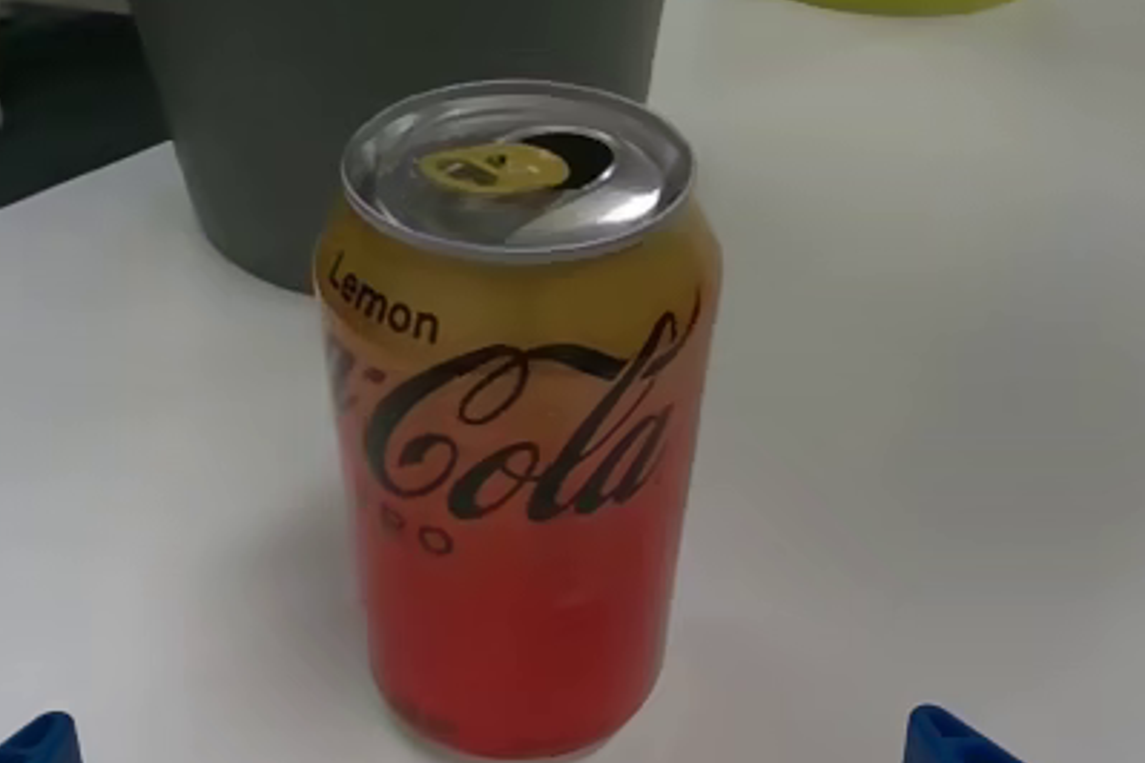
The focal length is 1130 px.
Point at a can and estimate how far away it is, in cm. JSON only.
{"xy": [517, 337], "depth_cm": 16.0}
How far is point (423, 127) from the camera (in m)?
0.182
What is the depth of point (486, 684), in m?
0.211
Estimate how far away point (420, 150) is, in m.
0.176
